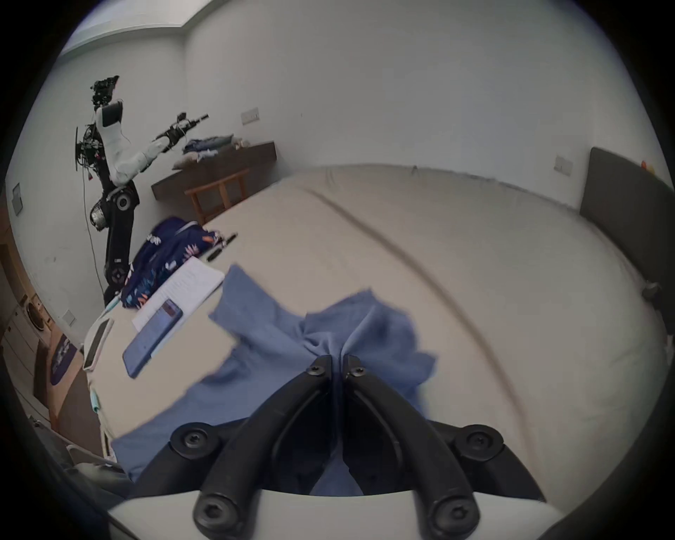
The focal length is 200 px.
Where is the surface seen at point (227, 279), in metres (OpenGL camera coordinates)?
(-0.194, -0.015, -0.318)

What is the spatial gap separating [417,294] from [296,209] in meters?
0.464

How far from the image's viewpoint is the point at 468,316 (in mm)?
234

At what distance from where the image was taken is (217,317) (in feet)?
0.888

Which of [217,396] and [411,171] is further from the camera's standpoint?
[411,171]

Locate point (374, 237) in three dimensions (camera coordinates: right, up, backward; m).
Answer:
(0.079, 0.072, -0.417)

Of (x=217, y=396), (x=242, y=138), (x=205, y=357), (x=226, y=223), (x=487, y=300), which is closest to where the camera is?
(x=217, y=396)

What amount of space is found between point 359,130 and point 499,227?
0.986 metres

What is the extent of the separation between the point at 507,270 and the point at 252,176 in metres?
1.643

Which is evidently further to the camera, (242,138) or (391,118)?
(242,138)

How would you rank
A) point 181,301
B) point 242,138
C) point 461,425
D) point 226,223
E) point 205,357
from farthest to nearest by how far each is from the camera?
point 242,138
point 226,223
point 181,301
point 205,357
point 461,425

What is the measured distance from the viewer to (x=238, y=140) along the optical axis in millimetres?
1138

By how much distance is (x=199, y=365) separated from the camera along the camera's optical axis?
0.690ft

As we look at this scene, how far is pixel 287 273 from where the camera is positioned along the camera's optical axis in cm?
34.7

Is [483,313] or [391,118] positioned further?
[391,118]

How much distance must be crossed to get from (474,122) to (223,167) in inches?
56.29

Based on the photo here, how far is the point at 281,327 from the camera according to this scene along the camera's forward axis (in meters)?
0.238

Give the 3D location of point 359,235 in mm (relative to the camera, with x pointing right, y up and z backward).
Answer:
(48, 78, -428)

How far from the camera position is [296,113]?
103.7 cm

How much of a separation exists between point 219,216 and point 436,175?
3.388 ft

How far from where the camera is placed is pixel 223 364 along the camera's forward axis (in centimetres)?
20.6

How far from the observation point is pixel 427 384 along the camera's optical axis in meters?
0.175

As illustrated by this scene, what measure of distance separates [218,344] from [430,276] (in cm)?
33.9
